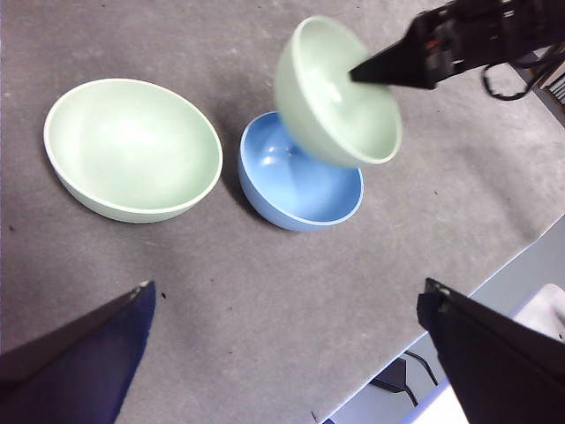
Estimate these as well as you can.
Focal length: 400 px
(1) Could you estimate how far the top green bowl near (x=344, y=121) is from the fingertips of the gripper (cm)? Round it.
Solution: 30
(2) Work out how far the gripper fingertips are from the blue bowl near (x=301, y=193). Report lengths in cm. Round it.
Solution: 31
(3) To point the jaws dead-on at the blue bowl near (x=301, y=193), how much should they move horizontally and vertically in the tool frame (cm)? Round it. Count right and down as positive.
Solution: 1, 6
